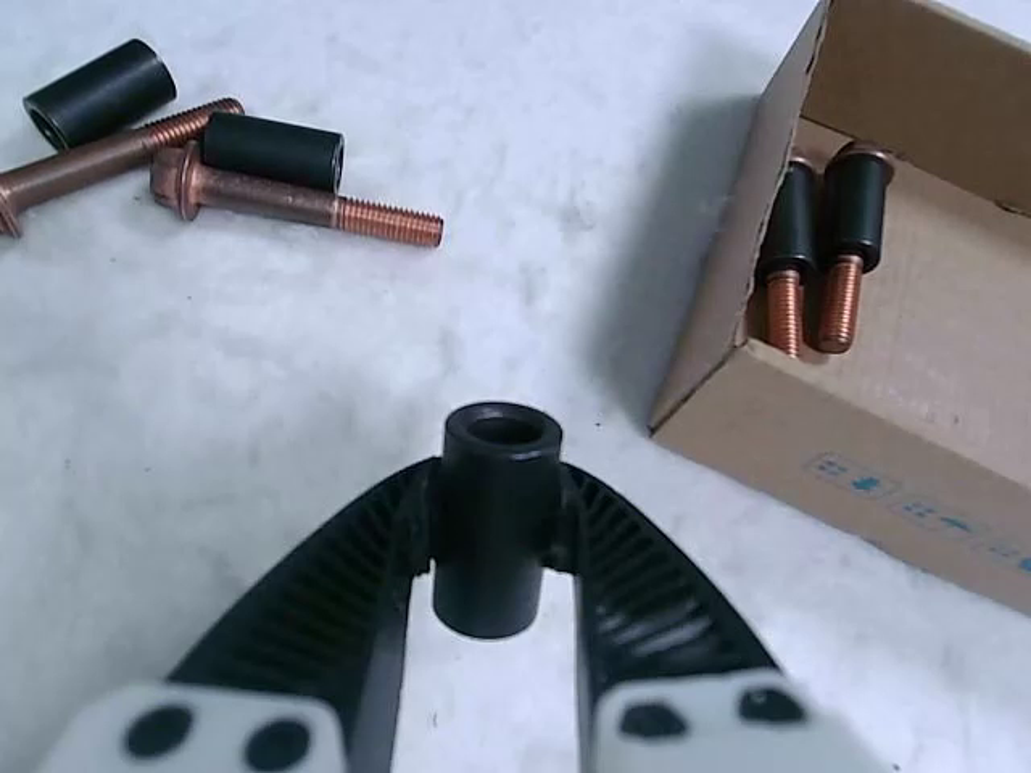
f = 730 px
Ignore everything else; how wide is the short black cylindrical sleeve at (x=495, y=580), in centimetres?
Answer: Close to 1.9 centimetres.
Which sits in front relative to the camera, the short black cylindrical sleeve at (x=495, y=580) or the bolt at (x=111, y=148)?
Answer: That's the short black cylindrical sleeve.
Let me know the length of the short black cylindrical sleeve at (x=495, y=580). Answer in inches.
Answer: Best guess, 1.6 inches.
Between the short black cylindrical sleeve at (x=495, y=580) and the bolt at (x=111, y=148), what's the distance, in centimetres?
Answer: Looks like 15.0 centimetres.
